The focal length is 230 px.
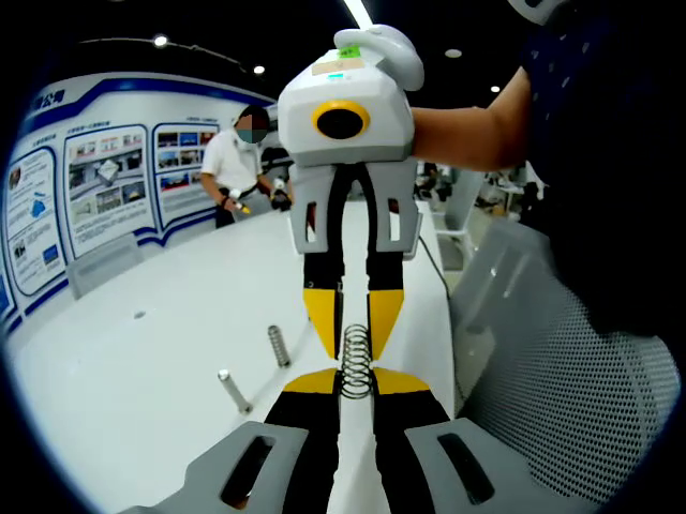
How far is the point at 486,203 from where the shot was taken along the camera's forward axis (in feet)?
13.907

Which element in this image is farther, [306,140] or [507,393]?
[507,393]

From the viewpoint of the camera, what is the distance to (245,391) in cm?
21.0

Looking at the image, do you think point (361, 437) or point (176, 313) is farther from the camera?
point (176, 313)

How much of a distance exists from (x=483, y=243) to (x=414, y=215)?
247 mm

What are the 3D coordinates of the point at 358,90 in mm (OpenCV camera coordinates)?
(4, -75, 78)

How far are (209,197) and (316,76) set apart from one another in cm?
280.2

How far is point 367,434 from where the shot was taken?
0.164 metres

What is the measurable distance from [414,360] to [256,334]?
225 millimetres

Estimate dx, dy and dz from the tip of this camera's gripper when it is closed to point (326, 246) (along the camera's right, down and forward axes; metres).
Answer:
(-0.017, -0.068, 0.021)

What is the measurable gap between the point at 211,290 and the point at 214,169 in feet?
3.542

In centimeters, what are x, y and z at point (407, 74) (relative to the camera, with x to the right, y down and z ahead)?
(3.1, -10.0, 8.6)

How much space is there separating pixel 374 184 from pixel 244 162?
1494 millimetres

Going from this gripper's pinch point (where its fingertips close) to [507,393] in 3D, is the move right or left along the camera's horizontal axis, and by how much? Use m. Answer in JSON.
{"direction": "right", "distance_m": 0.144}

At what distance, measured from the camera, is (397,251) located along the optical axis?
13.1cm

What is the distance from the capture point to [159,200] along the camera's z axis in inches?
63.12

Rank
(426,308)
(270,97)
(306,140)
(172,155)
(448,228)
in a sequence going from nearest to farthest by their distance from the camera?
(306,140), (426,308), (448,228), (172,155), (270,97)

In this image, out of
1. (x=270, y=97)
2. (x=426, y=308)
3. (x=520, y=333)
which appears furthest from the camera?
(x=270, y=97)

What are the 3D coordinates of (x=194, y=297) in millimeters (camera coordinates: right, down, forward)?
(-347, 77, 422)

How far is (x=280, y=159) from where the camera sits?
2.369 metres

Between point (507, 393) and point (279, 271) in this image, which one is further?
point (279, 271)

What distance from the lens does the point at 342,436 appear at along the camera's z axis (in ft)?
0.534

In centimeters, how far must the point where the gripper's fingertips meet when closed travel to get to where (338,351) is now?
2.6

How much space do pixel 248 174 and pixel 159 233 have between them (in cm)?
129.2

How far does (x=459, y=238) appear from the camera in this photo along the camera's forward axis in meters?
1.053

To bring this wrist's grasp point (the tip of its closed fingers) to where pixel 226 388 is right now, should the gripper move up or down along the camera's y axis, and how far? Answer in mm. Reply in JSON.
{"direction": "down", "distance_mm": 56}

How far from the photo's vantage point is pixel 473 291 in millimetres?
296
